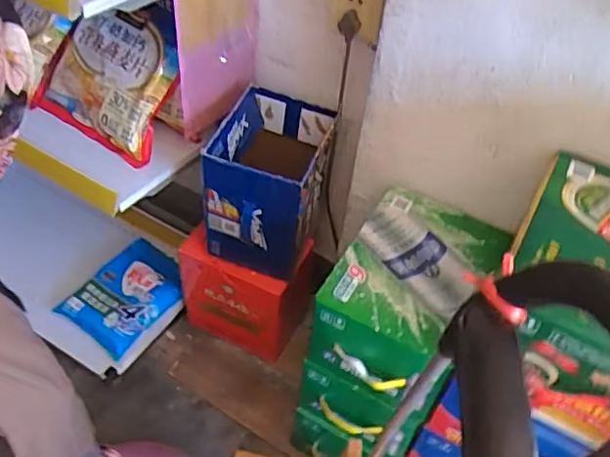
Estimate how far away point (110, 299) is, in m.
1.325
